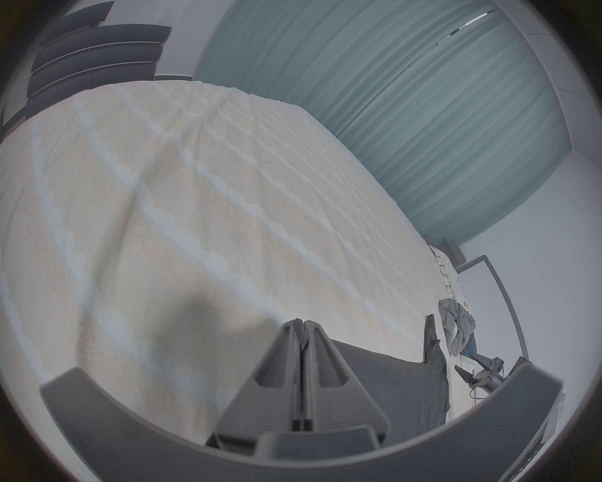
Compute the depth of pixel <352, 124> in camera coordinates. Report lengths in cm. Answer in a sentence. Answer: I'd say 107.0 centimetres.
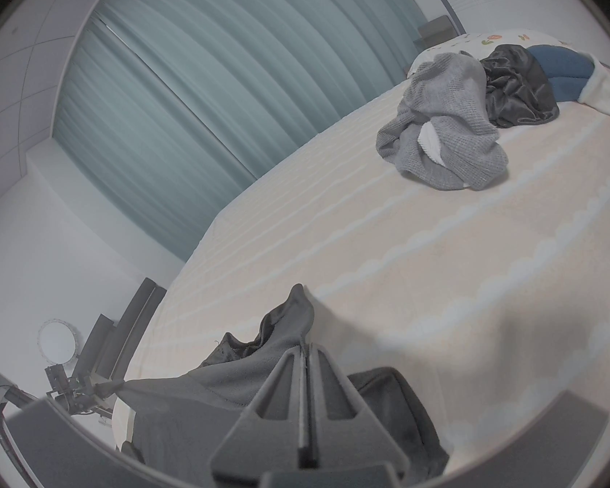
Compute the depth of pixel <352, 131> in camera coordinates. Report lengths in cm. Answer in a sentence. Answer: I'd say 57.5 centimetres.
